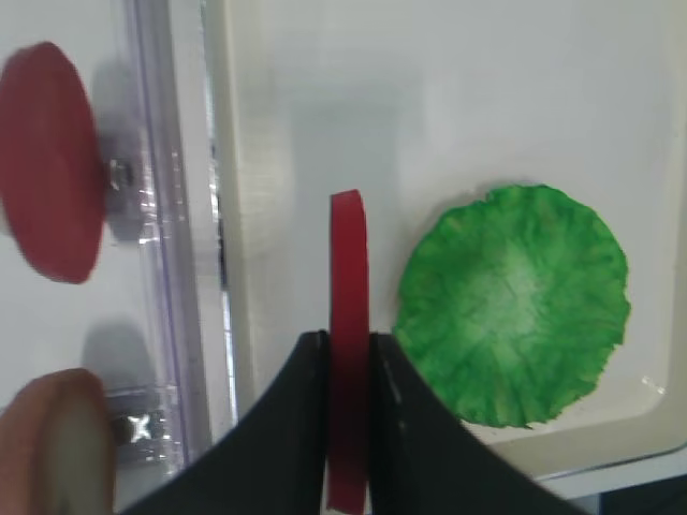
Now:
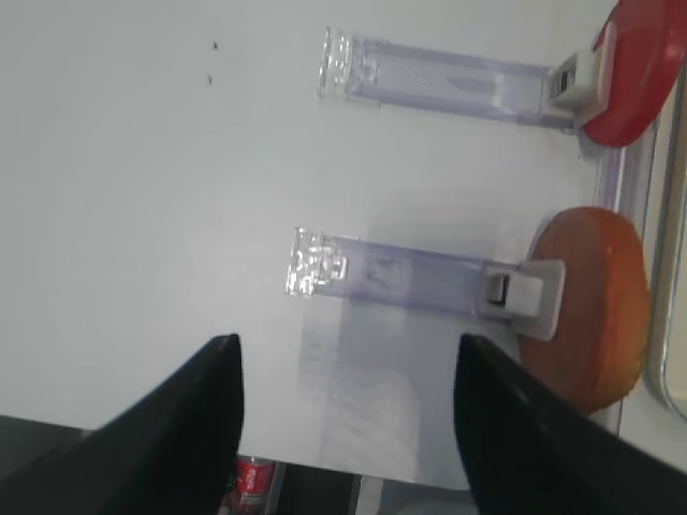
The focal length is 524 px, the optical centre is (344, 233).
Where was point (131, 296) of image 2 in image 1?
out of view
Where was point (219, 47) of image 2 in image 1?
out of view
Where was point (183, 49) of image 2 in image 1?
out of view
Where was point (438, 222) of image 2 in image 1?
out of view
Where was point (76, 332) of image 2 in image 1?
out of view
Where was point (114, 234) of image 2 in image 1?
out of view
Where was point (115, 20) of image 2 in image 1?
out of view
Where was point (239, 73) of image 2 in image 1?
out of view
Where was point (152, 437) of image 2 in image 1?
on the gripper
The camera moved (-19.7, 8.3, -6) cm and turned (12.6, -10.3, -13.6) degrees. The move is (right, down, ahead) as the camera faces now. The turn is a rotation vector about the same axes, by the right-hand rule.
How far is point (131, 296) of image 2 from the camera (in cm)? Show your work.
Same point in image 1: out of view, so can't triangulate
Depth ≈ 29.3 cm
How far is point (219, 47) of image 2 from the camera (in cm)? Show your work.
Same point in image 1: out of view, so can't triangulate
Depth ≈ 30.3 cm
